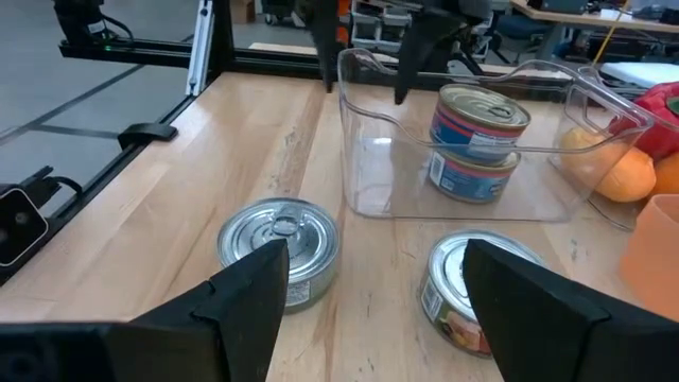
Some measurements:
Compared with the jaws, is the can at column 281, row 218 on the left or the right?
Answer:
Left
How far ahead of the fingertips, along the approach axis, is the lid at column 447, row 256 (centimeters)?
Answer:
12.5 centimeters
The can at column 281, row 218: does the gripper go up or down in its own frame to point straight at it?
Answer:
Down
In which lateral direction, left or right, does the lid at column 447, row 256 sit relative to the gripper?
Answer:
Right
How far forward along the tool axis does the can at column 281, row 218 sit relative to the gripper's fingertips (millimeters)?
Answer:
150 millimeters
